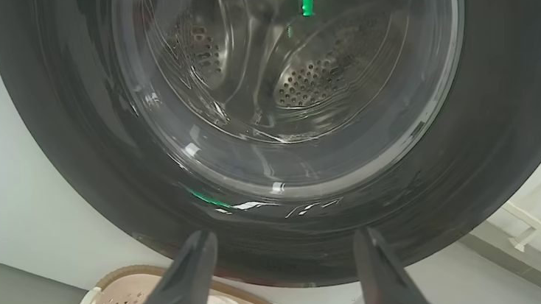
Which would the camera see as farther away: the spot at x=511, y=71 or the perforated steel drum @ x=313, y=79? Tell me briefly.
Probably the perforated steel drum @ x=313, y=79.
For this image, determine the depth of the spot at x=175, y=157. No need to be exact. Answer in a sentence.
The depth is 0.40m.
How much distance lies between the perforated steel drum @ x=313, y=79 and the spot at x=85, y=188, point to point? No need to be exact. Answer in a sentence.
They're about 0.27m apart.
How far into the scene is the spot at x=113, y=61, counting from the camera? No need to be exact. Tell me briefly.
0.36m or so.
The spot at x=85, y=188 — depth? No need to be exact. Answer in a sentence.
The spot at x=85, y=188 sits about 0.39m away.
